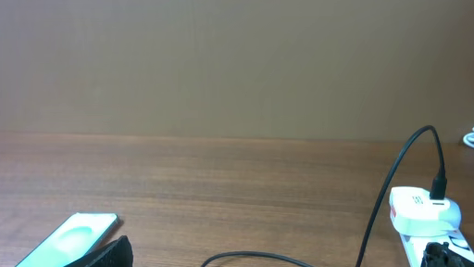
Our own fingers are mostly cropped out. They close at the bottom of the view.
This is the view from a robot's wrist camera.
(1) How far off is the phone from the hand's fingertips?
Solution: Around 37.9 centimeters to the phone.
